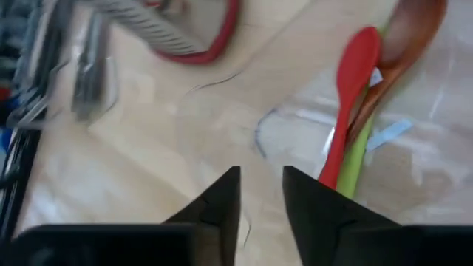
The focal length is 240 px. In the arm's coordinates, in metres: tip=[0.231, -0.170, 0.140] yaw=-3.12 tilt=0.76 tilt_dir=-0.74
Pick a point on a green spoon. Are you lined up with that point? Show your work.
Green spoon: pixel (353, 166)
Spot straight below the gripper: (326, 171)
Error right in the picture ≈ 0.017 m
Error up in the picture ≈ 0.004 m
Picture right, in the arm's axes = (cos(yaw), sin(yaw)) = (cos(-3.12), sin(-3.12)) = (-1.000, -0.022)
Picture up, in the arm's axes = (-sin(yaw), cos(yaw)) = (0.022, -1.000)
Move = error right · picture right + error up · picture up = 0.017 · (-1.000, -0.022) + 0.004 · (0.022, -1.000) = (-0.017, -0.004) m
New position = tip + move = (0.231, -0.170) + (-0.017, -0.004) = (0.214, -0.174) m
Length of the move = √((-0.017)² + (-0.004)²) = 0.017 m
Lined up (within 0.02 m)? 0.017 < 0.02, so yes
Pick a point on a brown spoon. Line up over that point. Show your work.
Brown spoon: pixel (403, 44)
Spot straight below the gripper: (326, 171)
Error right in the picture ≈ 0.062 m
Error up in the picture ≈ 0.099 m
Picture right, in the arm's axes = (cos(yaw), sin(yaw)) = (cos(-3.12), sin(-3.12)) = (-1.000, -0.022)
Picture up, in the arm's axes = (-sin(yaw), cos(yaw)) = (0.022, -1.000)
Move = error right · picture right + error up · picture up = 0.062 · (-1.000, -0.022) + 0.099 · (0.022, -1.000) = (-0.060, -0.100) m
New position = tip + move = (0.231, -0.170) + (-0.060, -0.100) = (0.171, -0.270) m
Length of the move = √((-0.060)² + (-0.100)²) = 0.117 m
Already lined up (within 0.02 m)? 0.117 ≥ 0.02, so no
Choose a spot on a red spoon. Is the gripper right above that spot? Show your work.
Red spoon: pixel (353, 96)
Spot straight below the gripper: (326, 171)
Error right in the picture ≈ 0.024 m
Error up in the picture ≈ 0.062 m
Picture right, in the arm's axes = (cos(yaw), sin(yaw)) = (cos(-3.12), sin(-3.12)) = (-1.000, -0.022)
Picture up, in the arm's axes = (-sin(yaw), cos(yaw)) = (0.022, -1.000)
Move = error right · picture right + error up · picture up = 0.024 · (-1.000, -0.022) + 0.062 · (0.022, -1.000) = (-0.023, -0.063) m
New position = tip + move = (0.231, -0.170) + (-0.023, -0.063) = (0.208, -0.233) m
Length of the move = √((-0.023)² + (-0.063)²) = 0.067 m
Lined up (within 0.02 m)? 0.067 ≥ 0.02, so no
